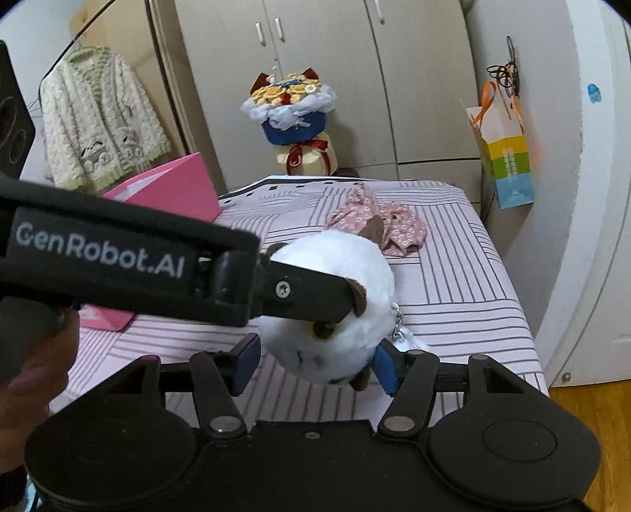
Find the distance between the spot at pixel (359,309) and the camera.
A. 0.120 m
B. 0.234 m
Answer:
A
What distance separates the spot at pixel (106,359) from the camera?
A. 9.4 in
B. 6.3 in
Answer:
A
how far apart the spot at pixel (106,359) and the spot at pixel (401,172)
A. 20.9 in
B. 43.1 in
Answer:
B
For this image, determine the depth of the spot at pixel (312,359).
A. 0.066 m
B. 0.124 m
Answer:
B
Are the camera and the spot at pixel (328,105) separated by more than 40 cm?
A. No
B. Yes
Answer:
B
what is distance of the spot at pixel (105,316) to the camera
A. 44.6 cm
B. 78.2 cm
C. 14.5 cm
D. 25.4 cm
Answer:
D
